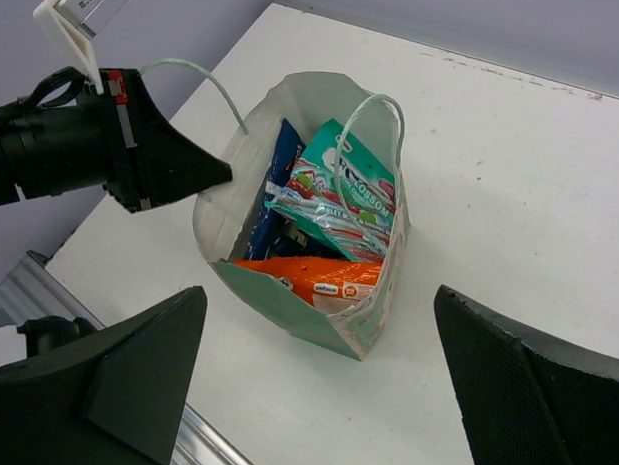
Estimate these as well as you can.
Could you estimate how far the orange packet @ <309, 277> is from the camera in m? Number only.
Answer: 0.334
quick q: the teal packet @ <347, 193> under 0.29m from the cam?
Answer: No
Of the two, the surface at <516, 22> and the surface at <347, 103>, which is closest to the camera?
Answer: surface at <347, 103>
